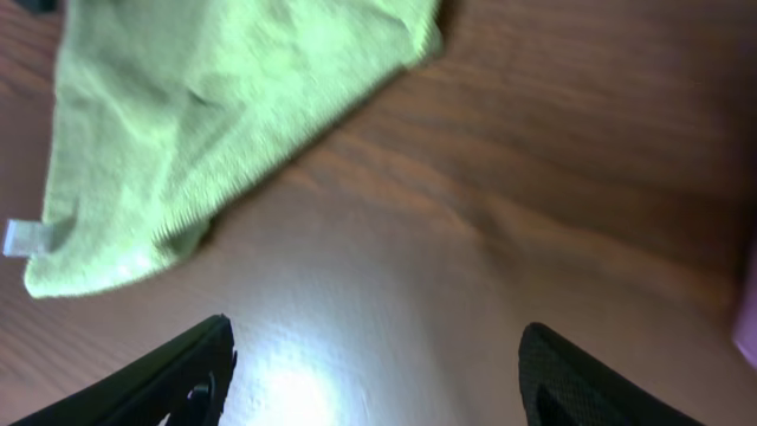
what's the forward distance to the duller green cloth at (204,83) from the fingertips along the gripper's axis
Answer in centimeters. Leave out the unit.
18.6
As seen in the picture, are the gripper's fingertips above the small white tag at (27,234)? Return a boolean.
false
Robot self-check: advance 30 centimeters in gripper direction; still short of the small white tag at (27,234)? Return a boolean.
false
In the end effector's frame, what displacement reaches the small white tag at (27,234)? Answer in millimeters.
left 244, down 54 and forward 161
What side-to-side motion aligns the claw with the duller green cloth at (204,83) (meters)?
left 0.112
